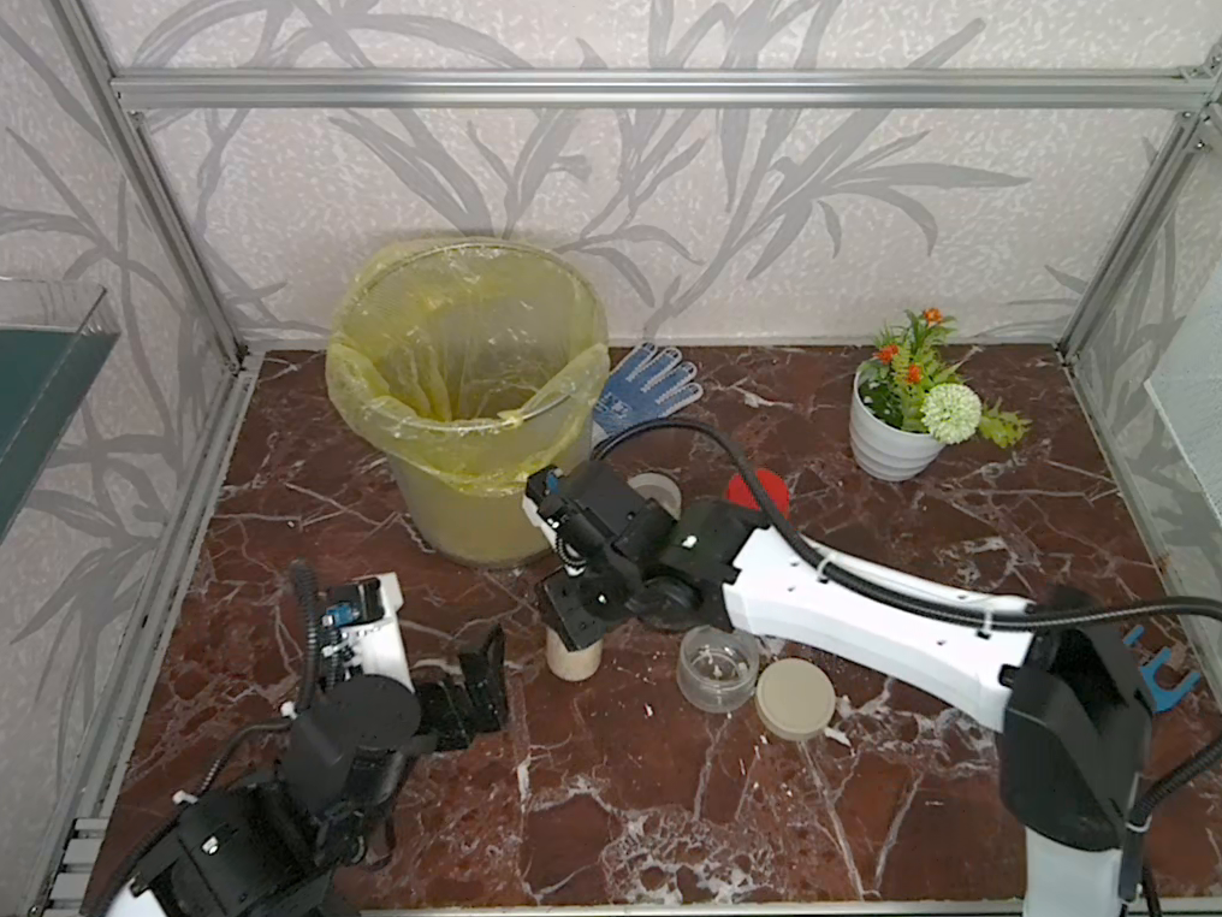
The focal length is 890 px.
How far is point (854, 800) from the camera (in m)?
0.85
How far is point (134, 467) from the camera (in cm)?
104.8
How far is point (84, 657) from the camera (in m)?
0.94
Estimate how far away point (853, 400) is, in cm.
104.3
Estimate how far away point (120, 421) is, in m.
1.02
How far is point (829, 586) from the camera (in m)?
0.54
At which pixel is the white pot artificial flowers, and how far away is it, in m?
(905, 398), 0.986 m
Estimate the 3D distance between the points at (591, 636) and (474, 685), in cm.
11.6
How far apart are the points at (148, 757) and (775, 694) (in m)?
0.63
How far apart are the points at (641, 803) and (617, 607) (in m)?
0.27
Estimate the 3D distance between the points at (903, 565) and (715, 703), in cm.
28.3
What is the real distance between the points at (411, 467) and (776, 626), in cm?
39.4
